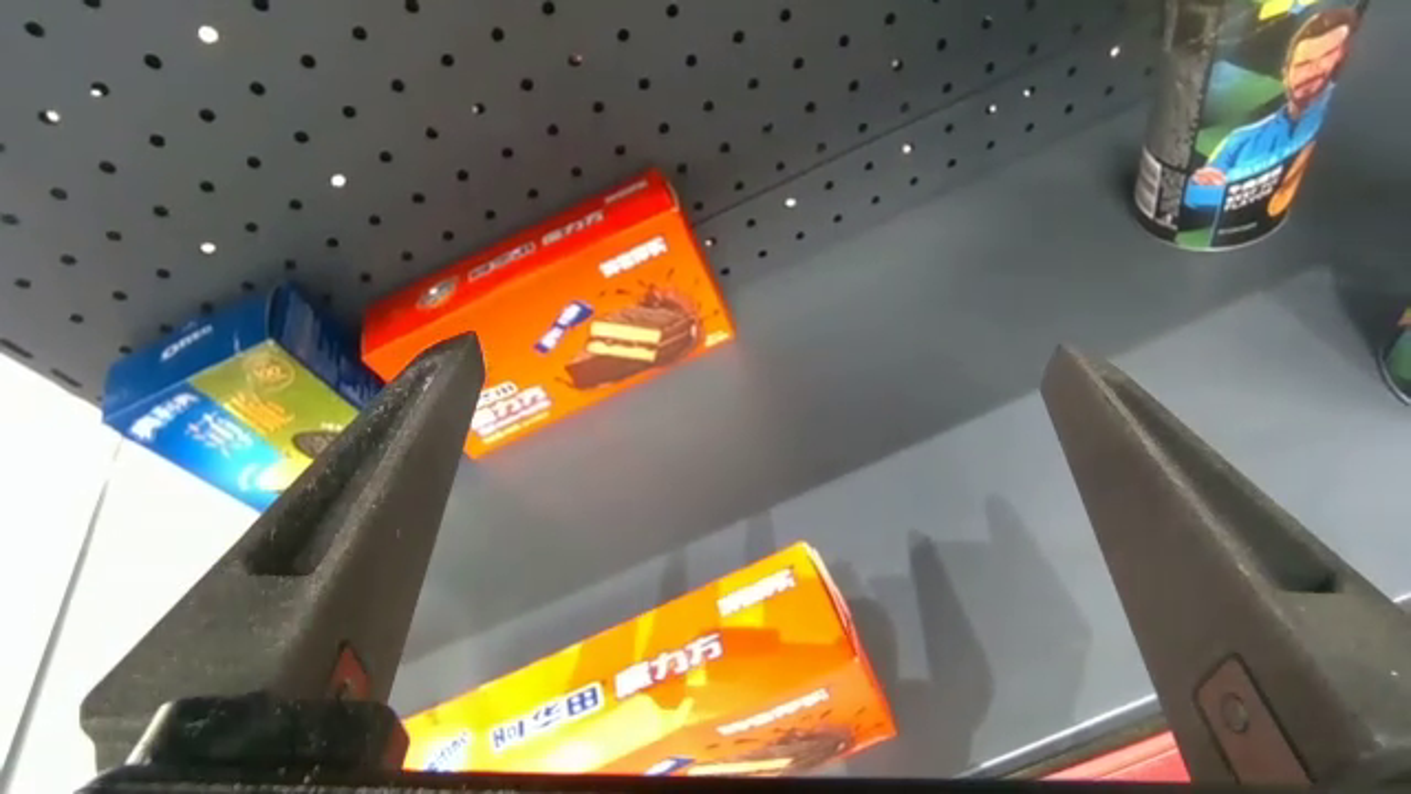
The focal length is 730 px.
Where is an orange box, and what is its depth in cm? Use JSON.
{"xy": [589, 305], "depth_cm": 38.7}
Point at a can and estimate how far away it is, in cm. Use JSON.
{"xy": [1257, 51], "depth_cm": 28.0}
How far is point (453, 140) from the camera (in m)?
0.348
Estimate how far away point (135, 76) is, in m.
0.293
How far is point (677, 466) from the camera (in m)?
0.388
